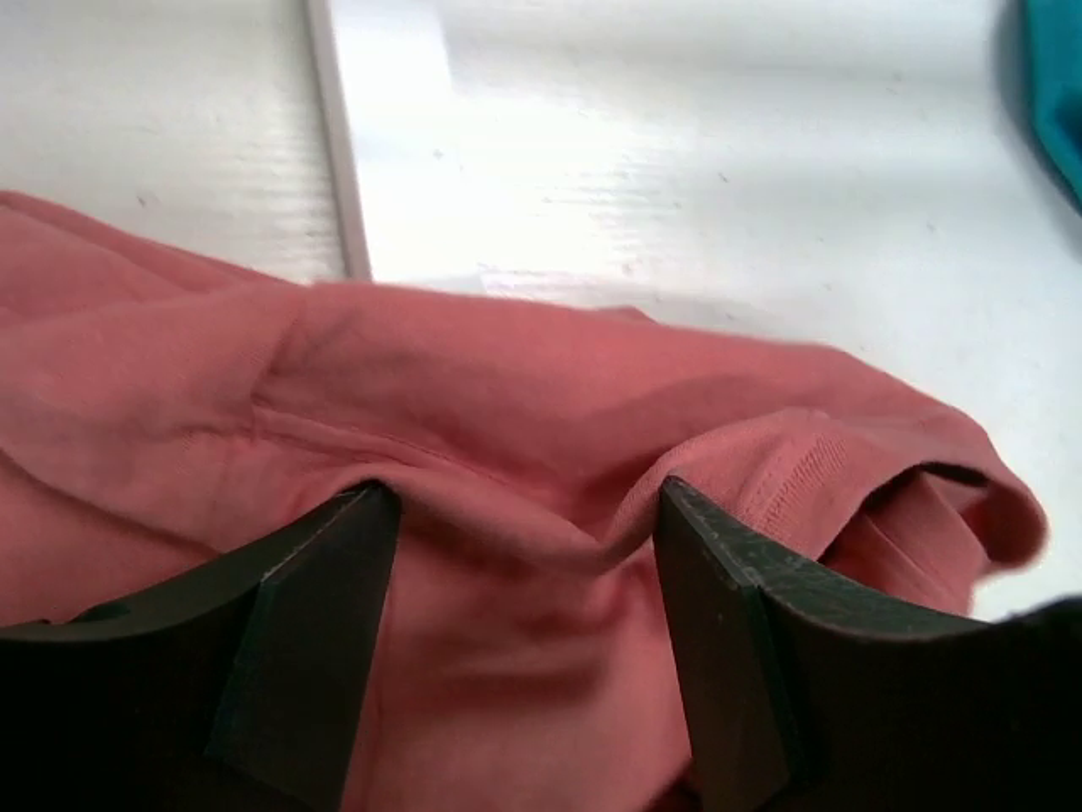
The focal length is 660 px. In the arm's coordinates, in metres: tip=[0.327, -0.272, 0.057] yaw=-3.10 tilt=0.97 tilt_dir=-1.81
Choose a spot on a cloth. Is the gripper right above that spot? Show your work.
Cloth: pixel (193, 398)
Where the gripper would land: (518, 487)
Offset right in the picture ≈ -0.066 m
Offset up in the picture ≈ 0.019 m
Picture right, in the arm's axes = (cos(yaw), sin(yaw)) = (cos(-3.10), sin(-3.10)) = (-0.999, -0.042)
Picture up, in the arm's axes = (-sin(yaw), cos(yaw)) = (0.042, -0.999)
Move = offset right × picture right + offset up × picture up = -0.066 × (-0.999, -0.042) + 0.019 × (0.042, -0.999) = (0.067, -0.016) m
Goal = tip + move = (0.327, -0.272) + (0.067, -0.016) = (0.394, -0.288) m
Distance to move = √(0.067² + (-0.016)²) = 0.069 m
Lined up (within 0.02 m)? 0.069 ≥ 0.02, so no
